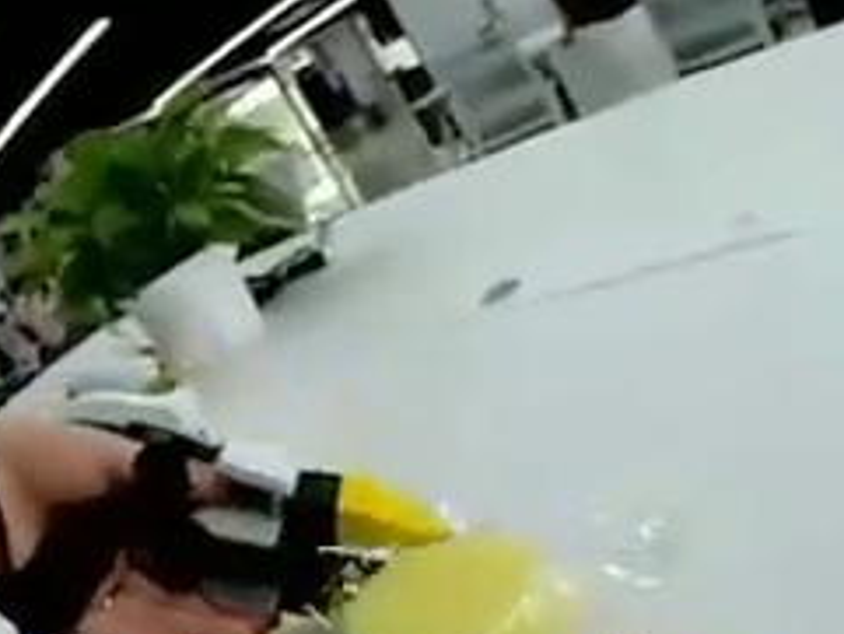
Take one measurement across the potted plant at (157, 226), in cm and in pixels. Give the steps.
Physical span ≈ 26.7 cm
Opposite edges: (123, 305), (209, 110)
Apparent span = √((209 − 123)² + (305 − 110)²) = 213 px
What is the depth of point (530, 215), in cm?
74.6
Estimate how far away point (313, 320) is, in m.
0.85
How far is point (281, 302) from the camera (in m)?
1.02
